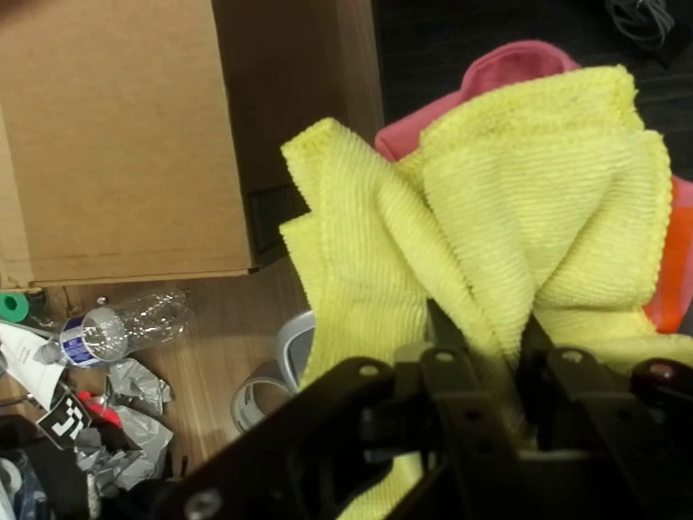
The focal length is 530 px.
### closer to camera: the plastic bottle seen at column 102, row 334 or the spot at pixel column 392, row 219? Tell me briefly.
It looks like the spot at pixel column 392, row 219 is nearer.

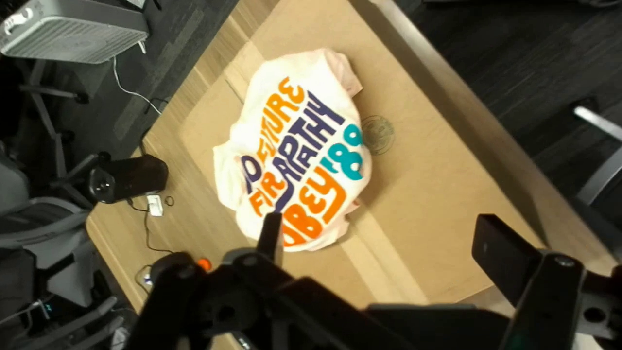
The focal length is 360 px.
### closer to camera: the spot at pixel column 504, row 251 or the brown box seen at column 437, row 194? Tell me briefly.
It looks like the spot at pixel column 504, row 251 is nearer.

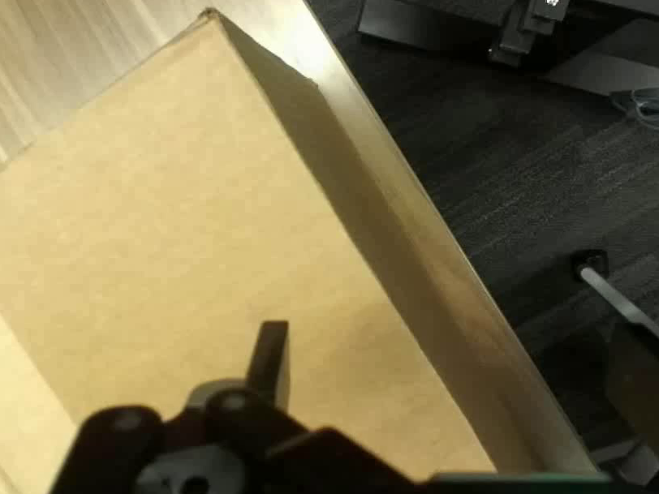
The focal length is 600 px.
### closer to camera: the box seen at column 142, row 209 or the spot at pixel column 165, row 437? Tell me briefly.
It looks like the spot at pixel column 165, row 437 is nearer.

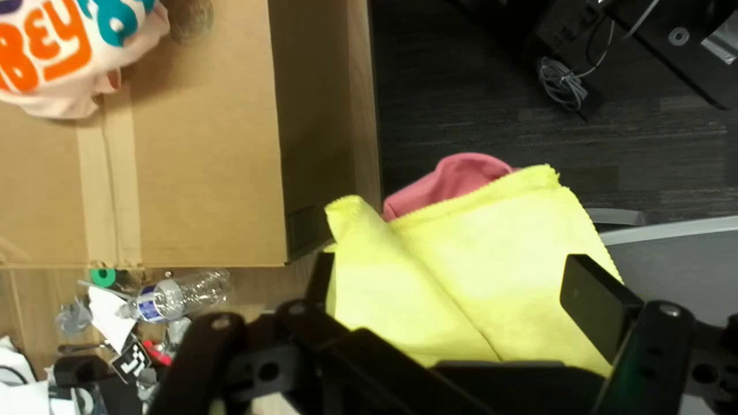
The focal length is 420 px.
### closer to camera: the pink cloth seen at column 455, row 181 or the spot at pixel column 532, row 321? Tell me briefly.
It looks like the spot at pixel column 532, row 321 is nearer.

